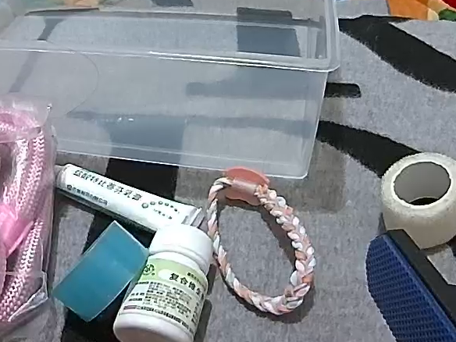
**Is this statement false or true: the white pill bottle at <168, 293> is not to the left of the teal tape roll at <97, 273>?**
true

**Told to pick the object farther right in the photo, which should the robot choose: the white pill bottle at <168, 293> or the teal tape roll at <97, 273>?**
the white pill bottle

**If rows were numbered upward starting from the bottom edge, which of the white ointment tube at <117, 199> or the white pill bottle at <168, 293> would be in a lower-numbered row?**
the white pill bottle

